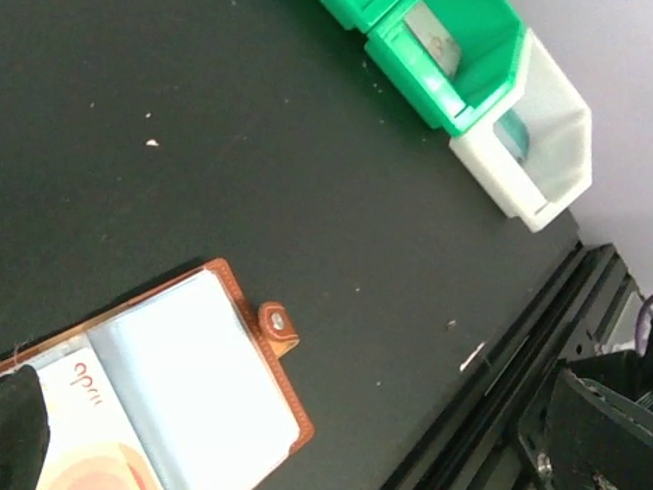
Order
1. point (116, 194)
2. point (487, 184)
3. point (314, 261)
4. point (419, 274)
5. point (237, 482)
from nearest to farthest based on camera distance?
1. point (237, 482)
2. point (116, 194)
3. point (314, 261)
4. point (419, 274)
5. point (487, 184)

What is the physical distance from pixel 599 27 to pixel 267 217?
528mm

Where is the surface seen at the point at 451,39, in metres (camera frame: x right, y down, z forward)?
(0.134, -0.221, 0.587)

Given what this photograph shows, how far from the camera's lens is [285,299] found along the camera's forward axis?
31.9cm

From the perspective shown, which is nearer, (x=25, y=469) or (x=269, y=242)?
(x=25, y=469)

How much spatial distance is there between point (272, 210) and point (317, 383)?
106 millimetres

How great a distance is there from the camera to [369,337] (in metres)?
0.35

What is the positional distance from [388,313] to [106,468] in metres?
0.21

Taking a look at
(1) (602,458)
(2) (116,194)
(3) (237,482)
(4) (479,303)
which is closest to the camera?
(1) (602,458)

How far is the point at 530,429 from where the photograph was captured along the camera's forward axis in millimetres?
419

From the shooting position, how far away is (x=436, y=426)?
14.47 inches

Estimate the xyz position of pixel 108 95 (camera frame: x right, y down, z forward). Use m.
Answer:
(-0.118, -0.081, 0.286)

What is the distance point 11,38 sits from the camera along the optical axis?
0.849ft

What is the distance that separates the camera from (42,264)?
0.764 feet

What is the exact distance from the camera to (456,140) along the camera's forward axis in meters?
0.50

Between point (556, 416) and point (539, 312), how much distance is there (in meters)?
0.46

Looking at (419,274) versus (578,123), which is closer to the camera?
(419,274)

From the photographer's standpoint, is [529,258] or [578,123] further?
[578,123]

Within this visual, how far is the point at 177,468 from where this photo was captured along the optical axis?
0.758ft

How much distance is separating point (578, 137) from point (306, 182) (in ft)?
1.12

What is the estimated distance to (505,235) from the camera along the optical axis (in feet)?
1.74

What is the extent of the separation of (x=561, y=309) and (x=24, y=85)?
49.8 centimetres

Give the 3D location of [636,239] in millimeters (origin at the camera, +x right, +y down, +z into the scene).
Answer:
(385, -8, 700)
